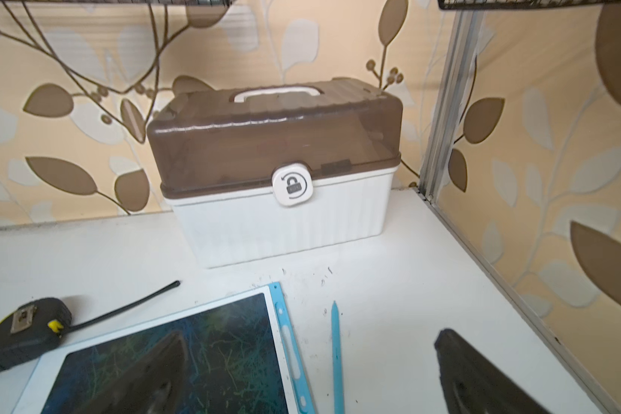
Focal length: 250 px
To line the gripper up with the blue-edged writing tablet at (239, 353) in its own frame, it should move 0.076 m to the left and 0.181 m down.
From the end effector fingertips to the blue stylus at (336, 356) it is 0.214 m.
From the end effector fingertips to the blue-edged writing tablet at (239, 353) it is 0.232 m.
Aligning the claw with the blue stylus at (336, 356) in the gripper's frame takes 0.034 m to the right and 0.176 m down.
